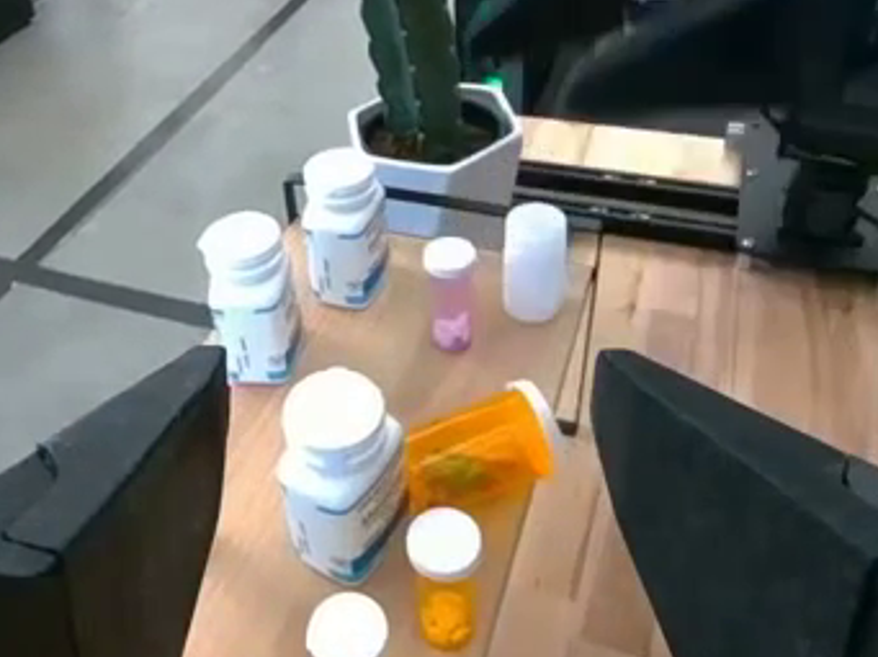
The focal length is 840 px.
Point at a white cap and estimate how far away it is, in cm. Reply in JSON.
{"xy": [351, 622], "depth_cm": 27.9}
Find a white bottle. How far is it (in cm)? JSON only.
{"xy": [240, 240], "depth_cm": 41.6}
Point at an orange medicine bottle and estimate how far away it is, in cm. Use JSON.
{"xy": [477, 454], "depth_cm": 36.5}
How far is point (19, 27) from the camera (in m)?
3.527
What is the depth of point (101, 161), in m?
2.613
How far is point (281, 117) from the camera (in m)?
2.741
